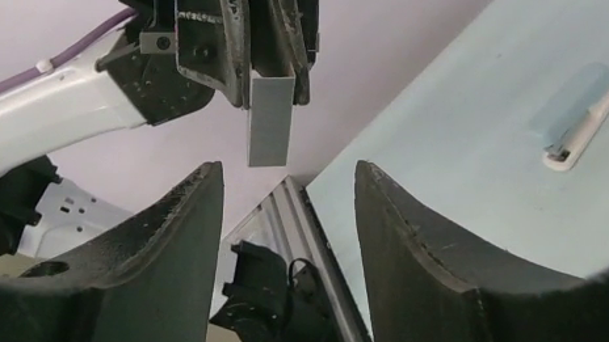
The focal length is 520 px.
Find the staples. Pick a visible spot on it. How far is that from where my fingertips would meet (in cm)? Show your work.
Where the fingertips would meet: at (288, 171), depth ≈ 14.9 cm
Staples: at (271, 119), depth ≈ 16.4 cm
Ahead = object depth - fingertip depth = 16.4 - 14.9 = 1.5 cm
Right of the fingertips ≈ -0.6 cm
Down from the fingertips ≈ -1.5 cm
Distance = √(ahead² + right² + down²) = √(1.5² + (-0.6)² + (-1.5)²) = 2.2 cm
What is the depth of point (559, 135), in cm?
47.9
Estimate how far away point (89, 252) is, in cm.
8.3
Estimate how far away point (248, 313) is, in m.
0.491
